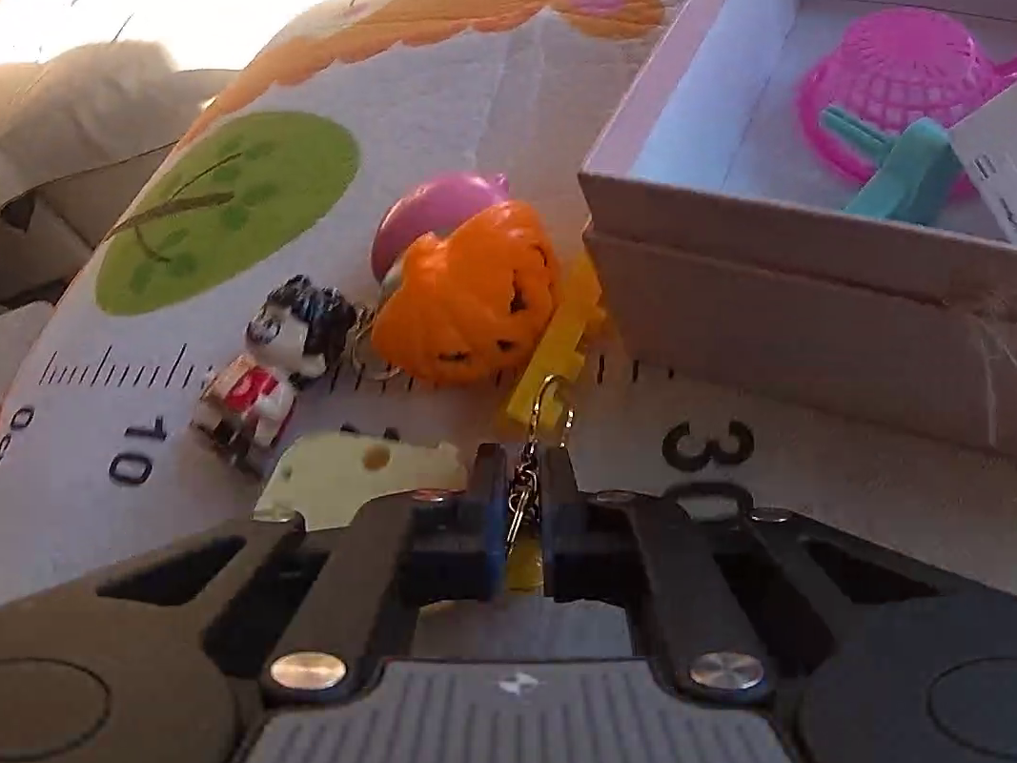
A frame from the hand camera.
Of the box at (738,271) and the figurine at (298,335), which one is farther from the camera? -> The figurine.
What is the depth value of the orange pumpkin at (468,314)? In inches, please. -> 7.2 in.
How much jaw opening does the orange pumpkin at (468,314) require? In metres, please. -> 0.054 m.
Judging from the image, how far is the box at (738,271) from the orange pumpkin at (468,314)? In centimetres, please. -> 7.2 cm.
